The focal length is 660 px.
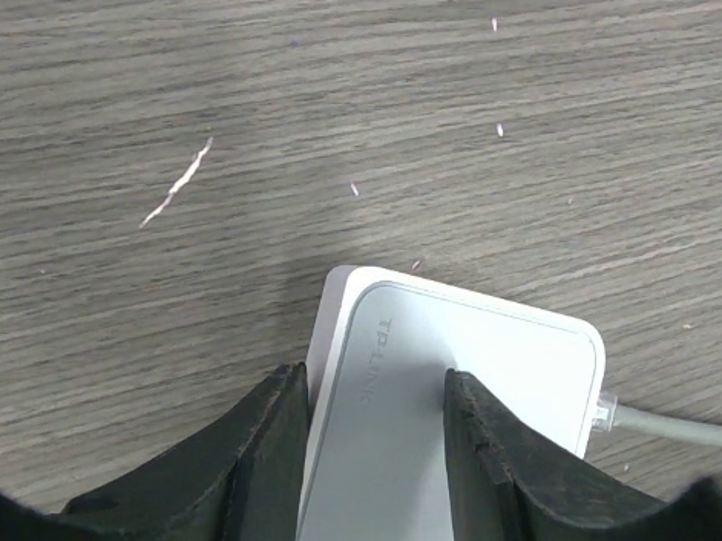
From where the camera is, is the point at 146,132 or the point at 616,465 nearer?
the point at 146,132

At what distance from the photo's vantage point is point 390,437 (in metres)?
0.14

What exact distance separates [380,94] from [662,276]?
0.10m

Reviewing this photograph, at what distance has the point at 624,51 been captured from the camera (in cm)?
18.4

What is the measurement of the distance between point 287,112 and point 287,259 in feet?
0.12

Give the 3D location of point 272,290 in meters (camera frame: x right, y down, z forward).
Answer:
(-0.021, 0.005, 0.162)

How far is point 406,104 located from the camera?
0.17 m

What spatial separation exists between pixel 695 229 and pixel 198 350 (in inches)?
5.70

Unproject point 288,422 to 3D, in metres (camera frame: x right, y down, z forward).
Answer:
(-0.013, 0.027, 0.118)

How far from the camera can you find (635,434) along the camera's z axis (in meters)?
0.19

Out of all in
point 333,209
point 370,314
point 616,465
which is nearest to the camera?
point 370,314

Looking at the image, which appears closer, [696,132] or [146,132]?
[146,132]

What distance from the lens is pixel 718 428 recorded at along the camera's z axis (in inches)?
7.64

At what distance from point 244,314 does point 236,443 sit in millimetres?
66

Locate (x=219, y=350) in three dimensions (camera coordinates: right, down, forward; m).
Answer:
(-0.034, 0.019, 0.159)

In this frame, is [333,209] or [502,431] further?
[333,209]

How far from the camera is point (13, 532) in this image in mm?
37

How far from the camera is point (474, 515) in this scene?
9.4cm

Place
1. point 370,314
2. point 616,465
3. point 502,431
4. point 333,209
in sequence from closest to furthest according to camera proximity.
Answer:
point 502,431, point 370,314, point 333,209, point 616,465

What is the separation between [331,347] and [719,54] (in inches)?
5.77

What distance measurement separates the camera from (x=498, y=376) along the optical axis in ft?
0.50

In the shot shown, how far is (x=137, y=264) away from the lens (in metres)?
0.15

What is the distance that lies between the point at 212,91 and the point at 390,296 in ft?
0.21
